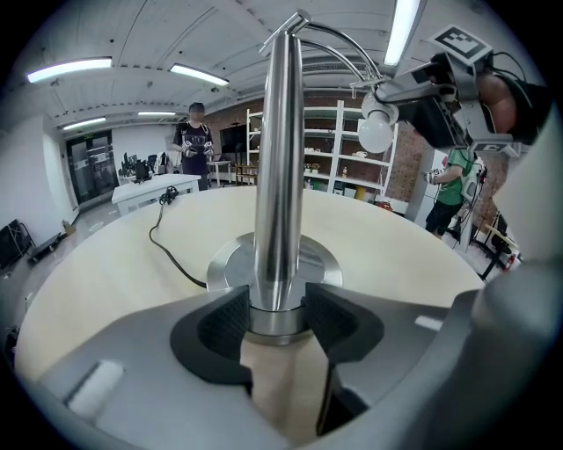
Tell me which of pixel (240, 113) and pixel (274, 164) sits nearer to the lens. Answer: It's pixel (274, 164).
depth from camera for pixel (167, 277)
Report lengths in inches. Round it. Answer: Roughly 6 inches from the viewpoint.
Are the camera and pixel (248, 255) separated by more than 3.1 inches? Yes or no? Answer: Yes
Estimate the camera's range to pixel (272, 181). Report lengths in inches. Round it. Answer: That's 3 inches.
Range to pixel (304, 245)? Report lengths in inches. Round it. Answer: Close to 7 inches.
